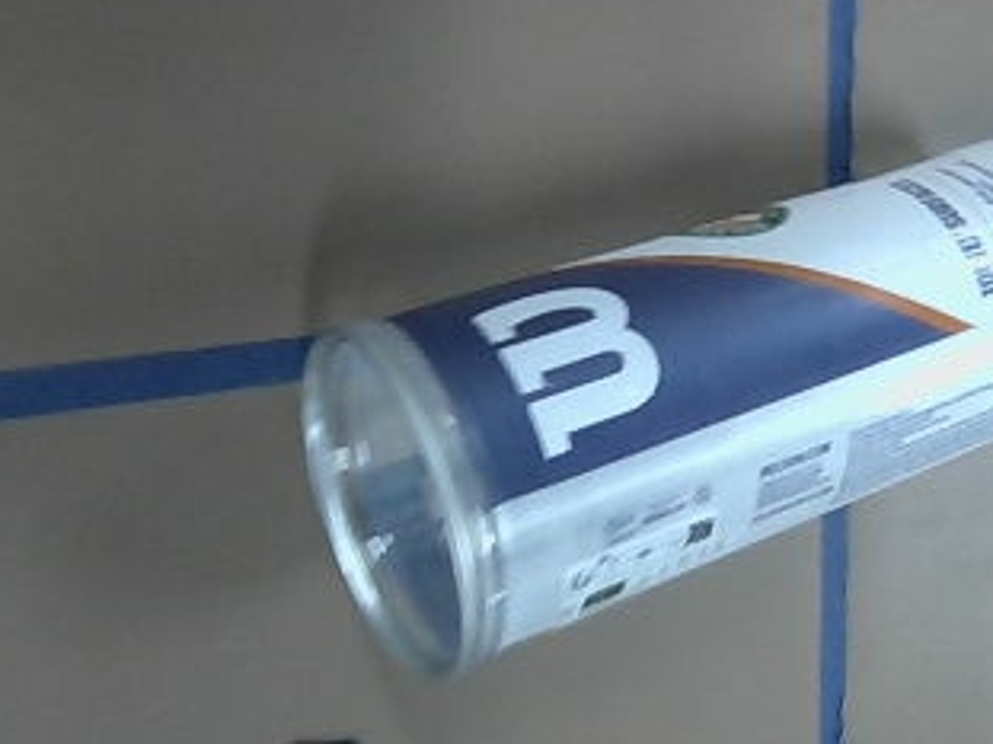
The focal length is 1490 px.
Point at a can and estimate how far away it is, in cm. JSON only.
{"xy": [547, 445], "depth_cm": 28.5}
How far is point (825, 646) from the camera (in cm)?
43.2
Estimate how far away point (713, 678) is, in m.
0.410
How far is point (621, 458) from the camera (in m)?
0.293
